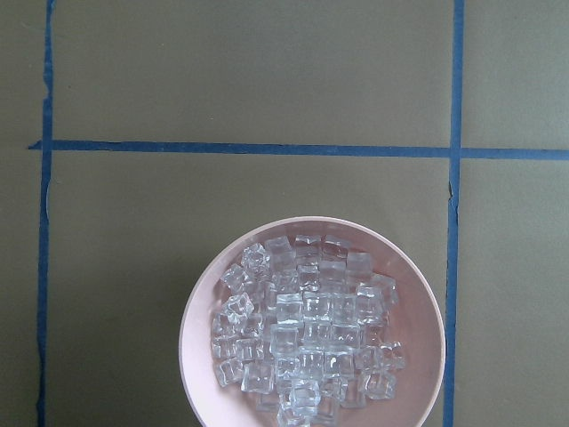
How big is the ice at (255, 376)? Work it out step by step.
True size ≈ 2.6 cm
Opposite edges: (243, 375), (273, 379)
Size in pixels = √((273 − 243)² + (379 − 375)²) = 30 px
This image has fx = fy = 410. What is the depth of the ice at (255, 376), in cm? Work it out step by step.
Depth = focal length × true size ÷ size in pixels = 410 × 2.6 ÷ 30 = 35.5 cm
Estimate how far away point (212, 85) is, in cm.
40.6
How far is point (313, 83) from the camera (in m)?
0.41
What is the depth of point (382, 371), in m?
0.36
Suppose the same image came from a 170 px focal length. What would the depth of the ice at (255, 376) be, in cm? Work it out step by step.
Depth = focal length × true size ÷ size in pixels = 170 × 2.6 ÷ 30 = 14.7 cm
